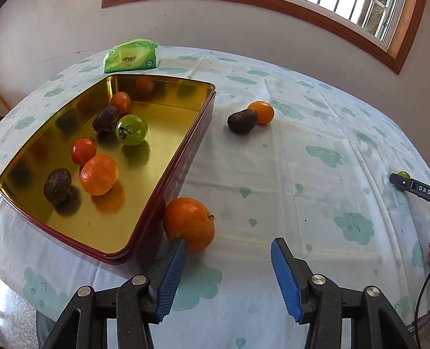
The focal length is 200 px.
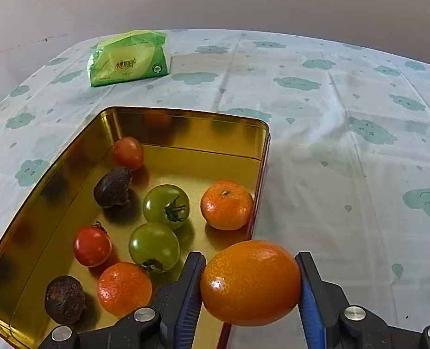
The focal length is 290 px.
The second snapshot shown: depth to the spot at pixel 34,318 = 0.172 metres.
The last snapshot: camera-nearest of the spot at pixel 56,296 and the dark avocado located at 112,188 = The spot at pixel 56,296.
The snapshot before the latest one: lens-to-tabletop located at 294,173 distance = 0.219 metres.
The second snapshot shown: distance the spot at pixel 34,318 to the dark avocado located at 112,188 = 0.130 metres.
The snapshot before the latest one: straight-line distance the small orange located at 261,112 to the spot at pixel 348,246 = 0.207 metres.
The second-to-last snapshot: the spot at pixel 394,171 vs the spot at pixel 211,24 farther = The spot at pixel 211,24.
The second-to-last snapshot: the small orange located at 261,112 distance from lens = 0.264 metres.
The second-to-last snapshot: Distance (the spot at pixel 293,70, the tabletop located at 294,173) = 0.773 metres.
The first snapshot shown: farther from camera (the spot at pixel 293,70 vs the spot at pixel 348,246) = The spot at pixel 293,70.
